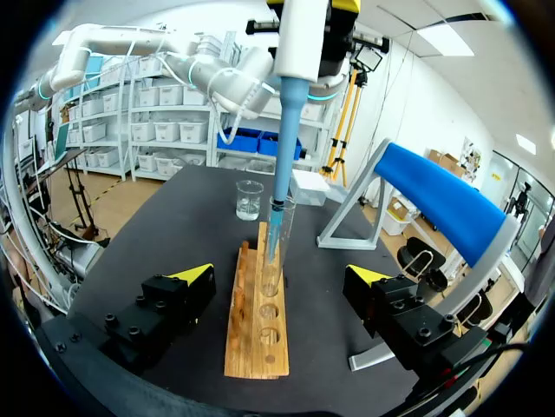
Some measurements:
**Question:** For this image, determine the depth of the test tube. Measure in cm.
**Answer:** 13.3 centimeters.

**Question:** How much is the width of the test tube, in cm?
**Answer:** 1.8 centimeters.

